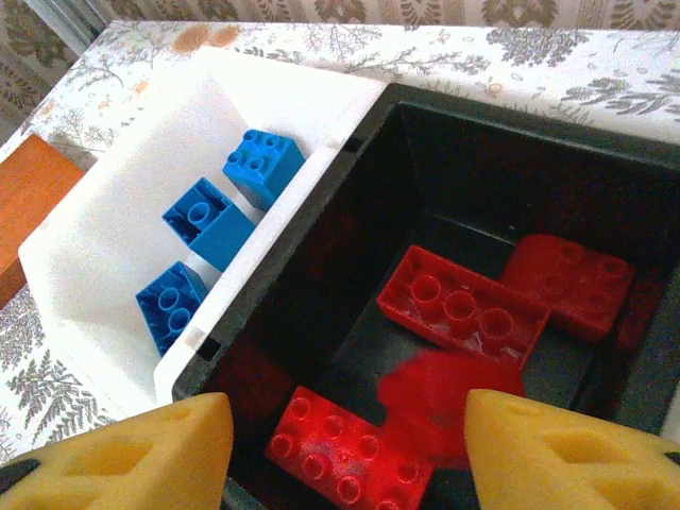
Give me the range from the camera to the spot at (21, 37). In cm, please. Reply in plain English.
=> The depth at the spot at (21, 37) is 46.7 cm.
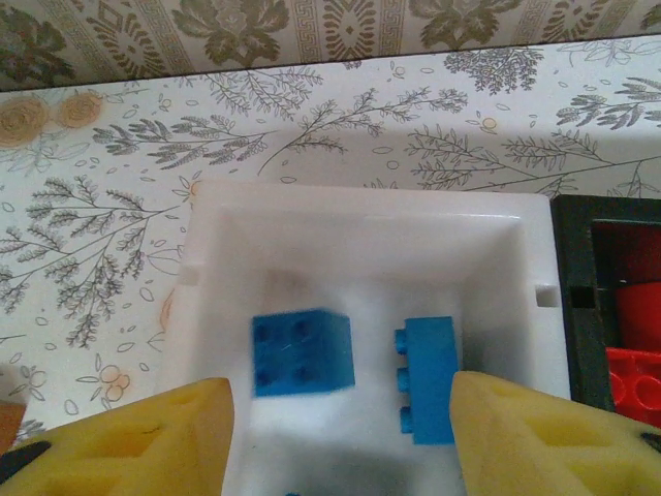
Give me the range from the camera to the spot at (347, 109). In cm, please. Reply in plain English.
=> The depth at the spot at (347, 109) is 24.2 cm.
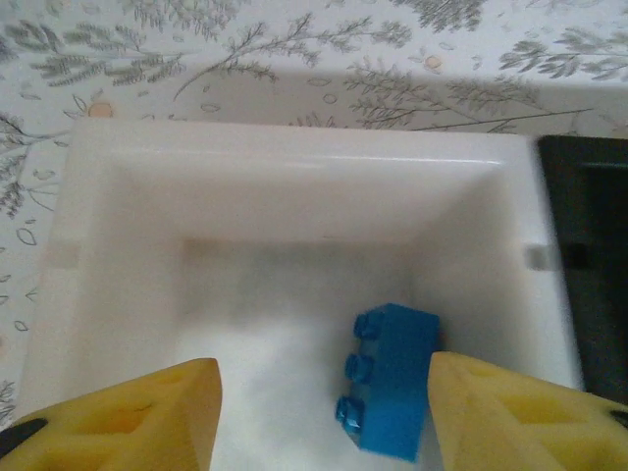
Give me the range from the camera to the spot at (169, 442). In cm, please. Reply in plain English.
=> The depth at the spot at (169, 442) is 6.5 cm.
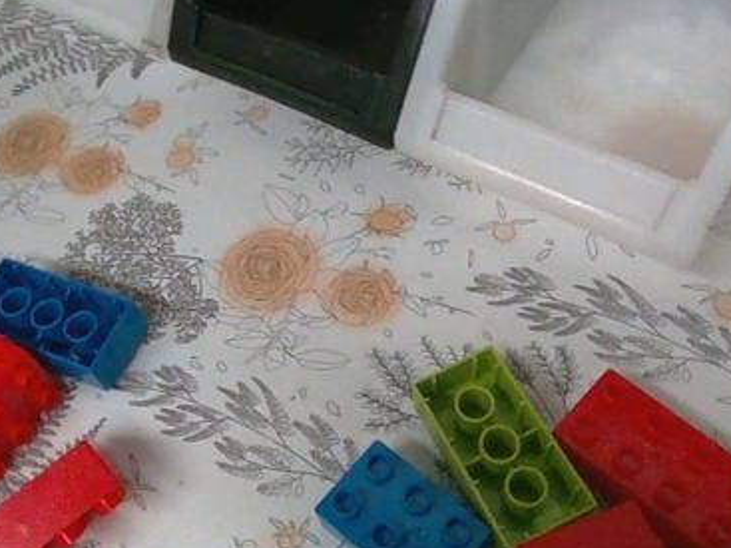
Give me the range from the camera to the spot at (331, 28). In cm, please. Reply in plain English.
=> The depth at the spot at (331, 28) is 39.2 cm.
